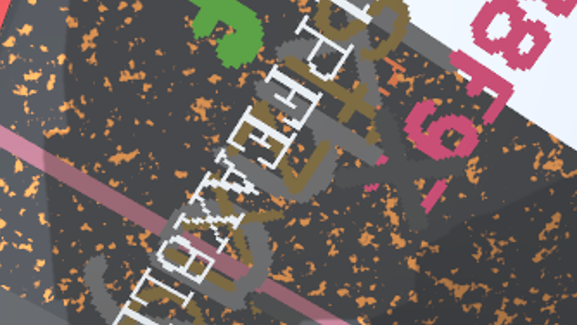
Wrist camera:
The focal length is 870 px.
The distance between the camera and the spot at (158, 318) comes out to 144 mm.
The image puts the spot at (576, 108) at a depth of 135 mm.
Measured from the camera, the spot at (178, 211) is 138 mm away.
The range from the camera to the spot at (512, 80) is 133 mm.
In camera coordinates, the spot at (171, 49) has a depth of 131 mm.
The spot at (512, 80) and the spot at (158, 318) sit about 69 mm from each other.
